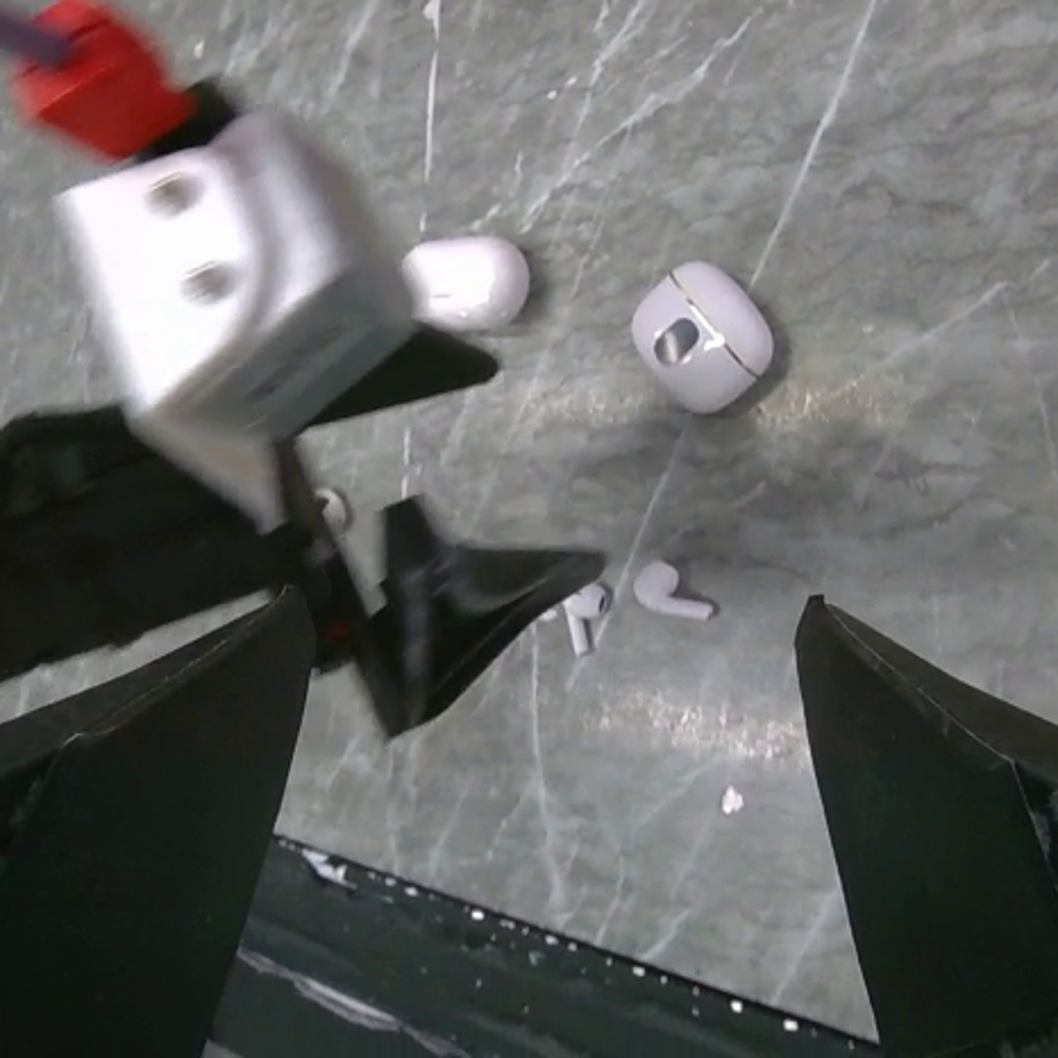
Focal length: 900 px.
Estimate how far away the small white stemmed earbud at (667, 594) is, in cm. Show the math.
True size ≈ 2.7 cm
Opposite edges: (641, 570), (693, 618)
Size in the image = sqrt((693 - 641)^2 + (618 - 570)^2) = 71 px
Distance from the camera = focal length * true size / size in the image = 900 * 2.7 / 71 = 34.2 cm
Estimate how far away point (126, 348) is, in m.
0.145
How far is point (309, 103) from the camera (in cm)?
46.6
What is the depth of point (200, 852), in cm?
10.7
